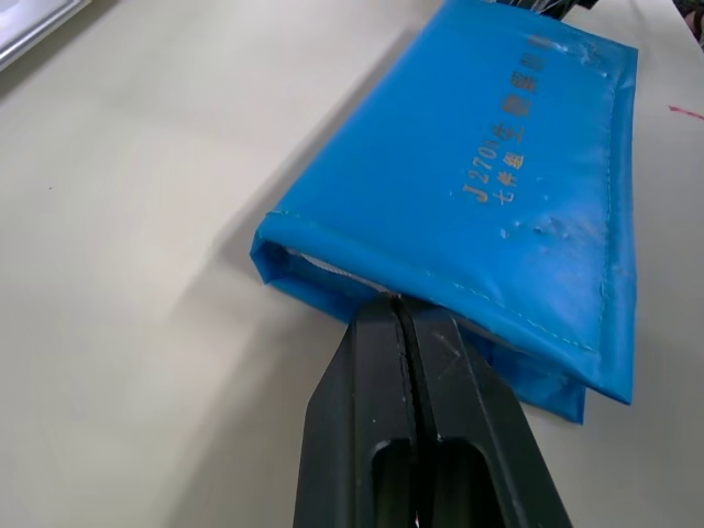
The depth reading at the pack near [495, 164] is 4.6 inches.
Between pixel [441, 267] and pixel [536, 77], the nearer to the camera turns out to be pixel [441, 267].
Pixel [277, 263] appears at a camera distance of 4.2 inches.
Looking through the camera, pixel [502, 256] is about 3.8 inches away.
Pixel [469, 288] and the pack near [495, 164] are 1.7 inches apart.
